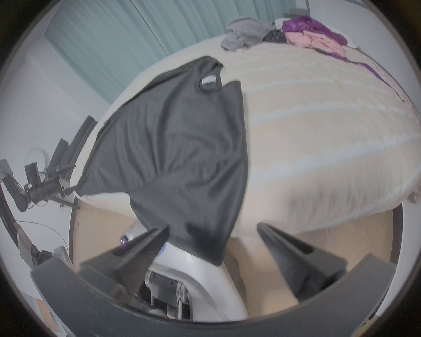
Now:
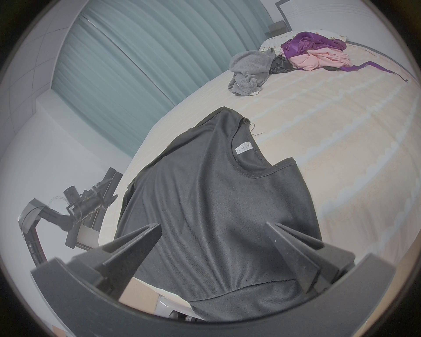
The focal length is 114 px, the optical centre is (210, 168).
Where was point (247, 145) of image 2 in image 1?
[212, 78]
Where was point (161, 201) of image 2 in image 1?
[131, 124]
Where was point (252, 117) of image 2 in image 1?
[227, 64]
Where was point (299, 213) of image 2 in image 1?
[232, 113]
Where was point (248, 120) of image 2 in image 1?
[222, 65]
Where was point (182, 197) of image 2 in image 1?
[149, 115]
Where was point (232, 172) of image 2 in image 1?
[193, 94]
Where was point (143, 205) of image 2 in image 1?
[115, 133]
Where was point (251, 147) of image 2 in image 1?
[215, 79]
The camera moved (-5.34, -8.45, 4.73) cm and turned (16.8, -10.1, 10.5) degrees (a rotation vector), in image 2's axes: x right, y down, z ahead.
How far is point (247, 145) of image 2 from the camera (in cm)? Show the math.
In image 1: (212, 78)
Lens distortion: too large to triangulate
Estimated depth: about 20.7 cm
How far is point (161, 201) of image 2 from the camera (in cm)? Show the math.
In image 1: (131, 124)
Lens distortion: too large to triangulate
Estimated depth: about 27.2 cm
